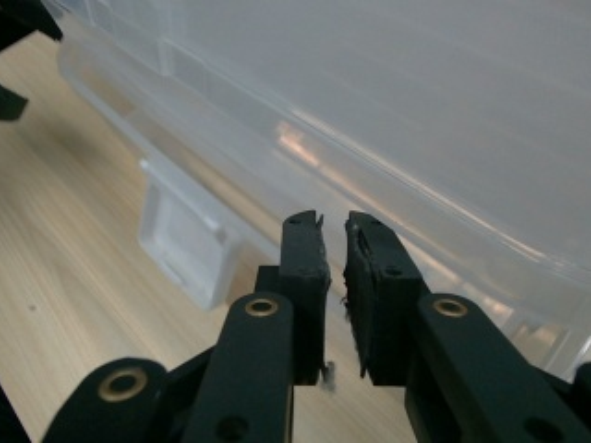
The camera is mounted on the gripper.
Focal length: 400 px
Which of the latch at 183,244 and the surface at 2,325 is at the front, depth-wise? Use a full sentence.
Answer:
Between the surface at 2,325 and the latch at 183,244, the nearer to the camera turns out to be the latch at 183,244.
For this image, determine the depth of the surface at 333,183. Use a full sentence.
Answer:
The surface at 333,183 appears at a camera distance of 12 inches.
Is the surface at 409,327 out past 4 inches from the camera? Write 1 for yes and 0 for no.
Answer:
0
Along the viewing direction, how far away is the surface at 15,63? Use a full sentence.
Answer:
Seen from the camera, the surface at 15,63 lies at a depth of 17 inches.
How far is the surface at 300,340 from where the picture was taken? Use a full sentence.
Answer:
Along the camera's viewing axis, the surface at 300,340 is 3 inches out.
